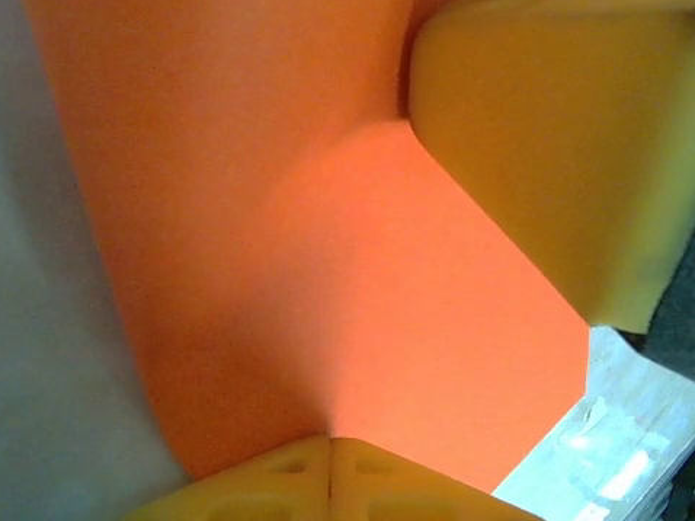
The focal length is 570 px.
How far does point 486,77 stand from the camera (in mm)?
62

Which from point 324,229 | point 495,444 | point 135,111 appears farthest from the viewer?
point 495,444

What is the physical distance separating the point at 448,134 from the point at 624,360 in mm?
136

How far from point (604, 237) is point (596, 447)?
0.159 m

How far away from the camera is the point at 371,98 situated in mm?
72

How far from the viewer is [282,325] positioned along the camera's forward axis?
0.077 m

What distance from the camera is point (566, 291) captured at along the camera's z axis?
6.3 cm

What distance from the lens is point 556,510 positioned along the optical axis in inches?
7.40

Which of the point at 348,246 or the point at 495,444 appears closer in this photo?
the point at 348,246

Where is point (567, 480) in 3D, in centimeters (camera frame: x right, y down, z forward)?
(7.0, 7.0, 18.3)

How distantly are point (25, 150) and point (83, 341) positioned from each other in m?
0.021

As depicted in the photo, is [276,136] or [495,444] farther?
[495,444]

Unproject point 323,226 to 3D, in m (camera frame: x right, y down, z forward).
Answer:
(-0.003, -0.004, 0.075)

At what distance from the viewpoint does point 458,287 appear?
102 millimetres

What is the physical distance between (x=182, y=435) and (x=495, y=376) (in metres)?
0.073

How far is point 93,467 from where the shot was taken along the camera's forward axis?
0.066 meters

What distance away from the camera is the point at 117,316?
61mm

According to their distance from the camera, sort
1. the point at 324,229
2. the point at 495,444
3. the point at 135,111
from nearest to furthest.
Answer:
1. the point at 135,111
2. the point at 324,229
3. the point at 495,444

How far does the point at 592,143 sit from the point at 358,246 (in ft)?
0.117

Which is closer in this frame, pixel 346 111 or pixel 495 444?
pixel 346 111

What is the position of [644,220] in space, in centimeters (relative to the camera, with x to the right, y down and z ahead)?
(2.7, -0.4, 5.2)

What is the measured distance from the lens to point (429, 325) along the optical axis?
0.328ft

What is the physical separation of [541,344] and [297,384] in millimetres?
71
